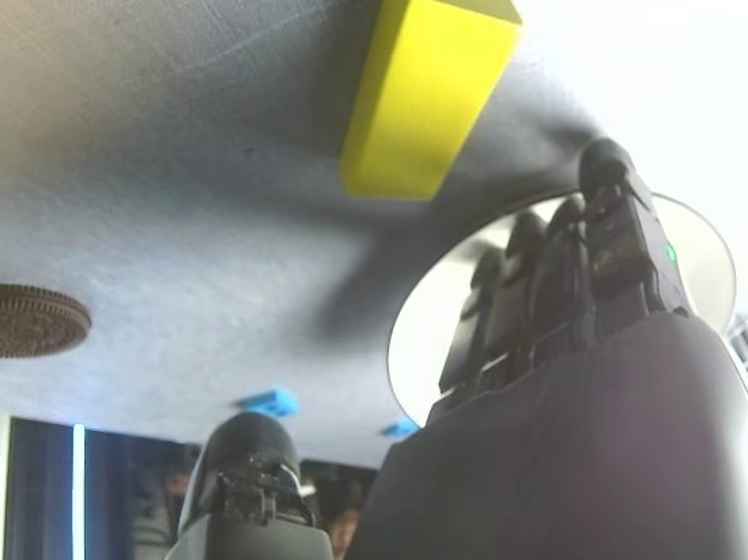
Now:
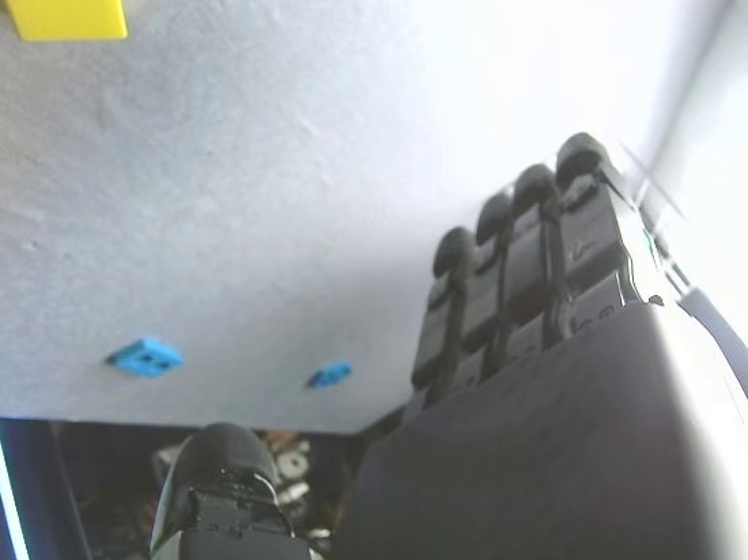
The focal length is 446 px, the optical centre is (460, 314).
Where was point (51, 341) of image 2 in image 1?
[202, 386]
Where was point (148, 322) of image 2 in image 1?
[288, 380]
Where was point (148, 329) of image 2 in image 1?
[284, 384]
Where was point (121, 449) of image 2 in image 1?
hidden
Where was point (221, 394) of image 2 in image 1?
[307, 435]
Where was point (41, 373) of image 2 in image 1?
[179, 407]
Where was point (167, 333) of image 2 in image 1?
[297, 388]
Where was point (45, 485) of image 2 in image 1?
[113, 468]
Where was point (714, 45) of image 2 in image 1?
out of view
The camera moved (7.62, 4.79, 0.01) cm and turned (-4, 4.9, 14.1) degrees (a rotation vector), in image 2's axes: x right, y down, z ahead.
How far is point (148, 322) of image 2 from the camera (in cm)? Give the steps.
Match in image 1: (288, 380)
Lens distortion: small
Corrected for the turn = (288, 380) rotated by (4, -4.9, -14.1) degrees = (264, 396)
Parallax in x = 264 − 148 = 116 px
Pixels from centre = 264 − 460 = -196 px
Depth = (focal length × move right − pixels from centre × move ahead) ÷ parallax = (446 × 7.62 − (-196) × 0.01) ÷ 116 = (3398.52 − (-1.96)) ÷ 116 = 3400.48 ÷ 116 = 29.3 cm
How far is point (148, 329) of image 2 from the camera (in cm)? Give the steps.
Match in image 1: (284, 384)
Lens distortion: small
Corrected for the turn = (284, 384) rotated by (4, -4.9, -14.1) degrees = (261, 401)
Parallax in x = 261 − 148 = 113 px
Pixels from centre = 261 − 460 = -199 px
Depth = (focal length × move right − pixels from centre × move ahead) ÷ parallax = (446 × 7.62 − (-199) × 0.01) ÷ 113 = (3398.52 − (-1.99)) ÷ 113 = 3400.51 ÷ 113 = 30.1 cm
